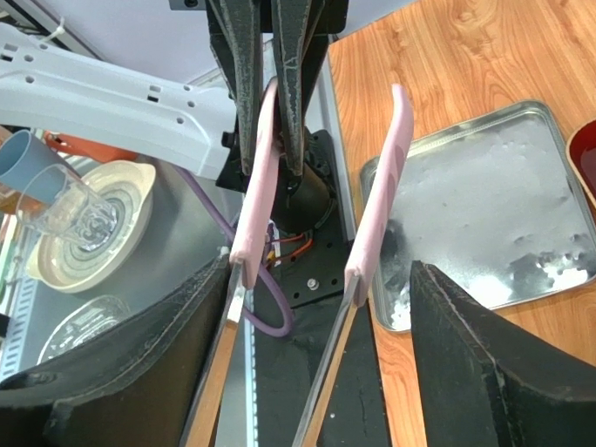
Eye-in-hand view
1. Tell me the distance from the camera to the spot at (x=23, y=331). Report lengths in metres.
0.740
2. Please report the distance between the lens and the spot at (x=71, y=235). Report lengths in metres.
0.714
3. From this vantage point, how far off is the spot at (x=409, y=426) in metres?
0.426
